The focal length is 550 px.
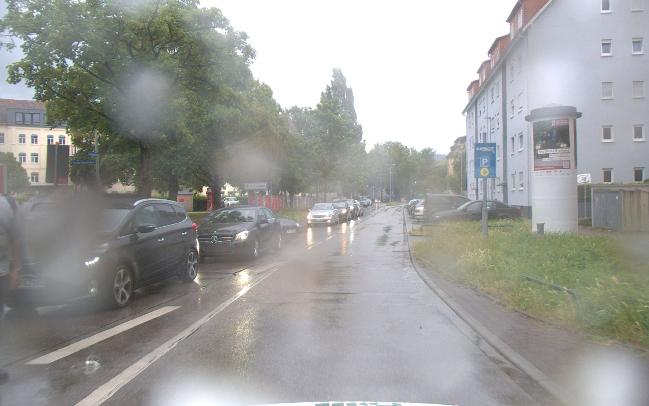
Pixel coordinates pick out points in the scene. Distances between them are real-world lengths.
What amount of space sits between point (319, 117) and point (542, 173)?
128 ft

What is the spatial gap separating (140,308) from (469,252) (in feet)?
21.4

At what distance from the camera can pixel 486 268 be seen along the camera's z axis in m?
9.84

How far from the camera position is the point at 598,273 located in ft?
26.9

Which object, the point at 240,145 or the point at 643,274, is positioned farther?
the point at 240,145

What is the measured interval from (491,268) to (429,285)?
1.16 meters

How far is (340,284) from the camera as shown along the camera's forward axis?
10410mm

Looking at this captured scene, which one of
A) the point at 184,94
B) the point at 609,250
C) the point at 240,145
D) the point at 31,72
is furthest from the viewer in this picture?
the point at 240,145

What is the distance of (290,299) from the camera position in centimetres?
879

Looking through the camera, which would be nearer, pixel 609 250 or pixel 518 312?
pixel 518 312

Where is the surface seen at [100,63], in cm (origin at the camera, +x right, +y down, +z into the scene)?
(-669, -379, 1594)

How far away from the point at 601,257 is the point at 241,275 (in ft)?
24.2

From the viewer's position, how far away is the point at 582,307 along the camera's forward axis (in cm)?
675

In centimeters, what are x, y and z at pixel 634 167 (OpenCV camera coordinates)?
(2034, -200, 3636)

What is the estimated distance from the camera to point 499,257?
10.2 m

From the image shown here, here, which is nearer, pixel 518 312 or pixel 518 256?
pixel 518 312

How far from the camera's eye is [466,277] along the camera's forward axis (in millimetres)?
10294

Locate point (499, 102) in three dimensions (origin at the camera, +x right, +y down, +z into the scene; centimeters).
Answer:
(1515, -828, 4864)

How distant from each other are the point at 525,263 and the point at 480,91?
50.5 meters

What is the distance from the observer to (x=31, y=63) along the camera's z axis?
638 inches

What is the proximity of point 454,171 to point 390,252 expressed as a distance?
65.2 meters

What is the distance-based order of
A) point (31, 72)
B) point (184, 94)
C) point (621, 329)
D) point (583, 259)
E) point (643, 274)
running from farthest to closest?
point (184, 94) → point (31, 72) → point (583, 259) → point (643, 274) → point (621, 329)

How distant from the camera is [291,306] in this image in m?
8.16
